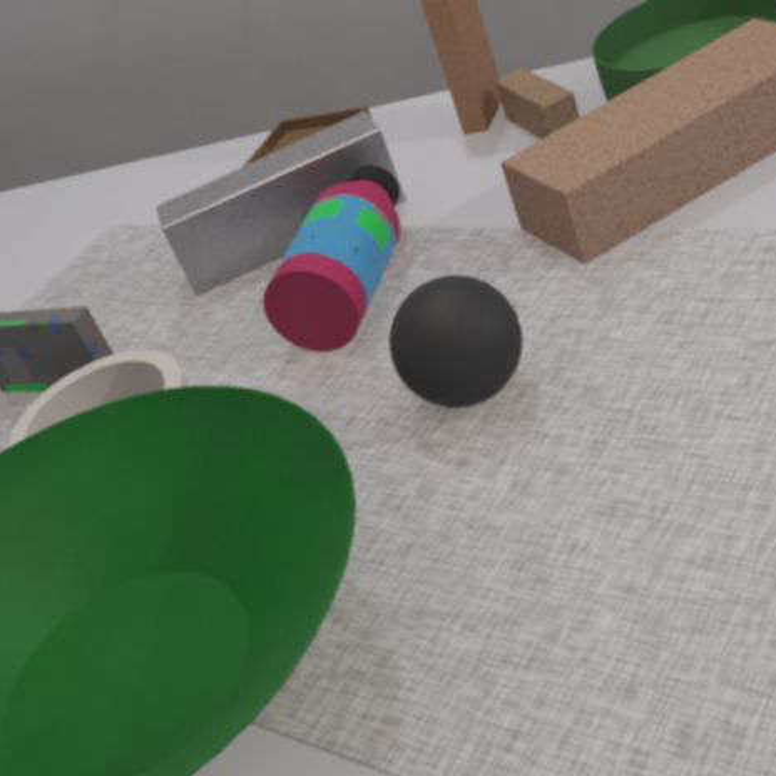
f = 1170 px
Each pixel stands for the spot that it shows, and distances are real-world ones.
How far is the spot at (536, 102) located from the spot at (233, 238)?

18.8 cm

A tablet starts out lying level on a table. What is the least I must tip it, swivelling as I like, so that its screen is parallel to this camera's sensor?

56°

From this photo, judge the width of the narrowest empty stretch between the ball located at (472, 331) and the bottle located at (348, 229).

4.8 cm

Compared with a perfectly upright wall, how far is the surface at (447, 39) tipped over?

0°

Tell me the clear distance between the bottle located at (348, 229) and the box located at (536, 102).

9.3 cm

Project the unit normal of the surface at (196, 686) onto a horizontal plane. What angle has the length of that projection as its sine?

0°

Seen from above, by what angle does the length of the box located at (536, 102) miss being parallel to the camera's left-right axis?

68°

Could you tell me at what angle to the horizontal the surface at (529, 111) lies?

89°

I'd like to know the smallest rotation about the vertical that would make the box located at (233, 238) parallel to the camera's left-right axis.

16°

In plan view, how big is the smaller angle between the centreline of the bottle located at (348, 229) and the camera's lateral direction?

74°

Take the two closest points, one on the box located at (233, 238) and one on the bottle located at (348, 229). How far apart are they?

1.1 cm

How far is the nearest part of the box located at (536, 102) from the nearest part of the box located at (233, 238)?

8.2 cm

